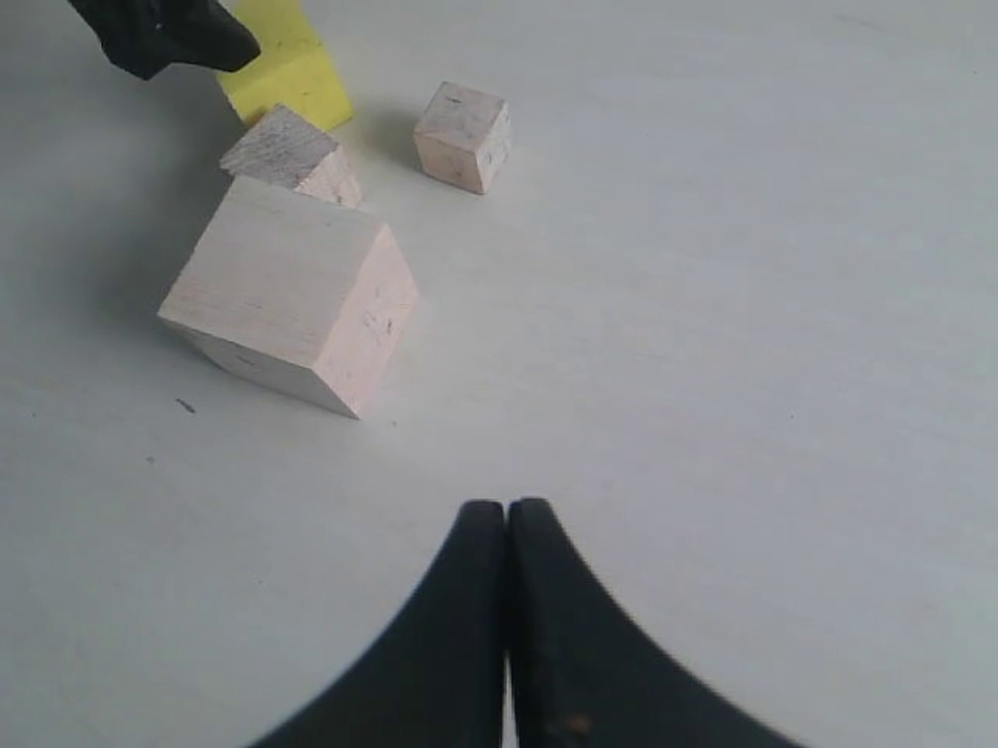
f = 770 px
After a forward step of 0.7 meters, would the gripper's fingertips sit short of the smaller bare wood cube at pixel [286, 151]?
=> no
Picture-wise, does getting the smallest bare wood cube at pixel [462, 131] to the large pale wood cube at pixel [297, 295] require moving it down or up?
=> down
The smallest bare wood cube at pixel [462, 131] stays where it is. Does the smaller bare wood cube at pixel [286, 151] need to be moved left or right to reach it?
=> right
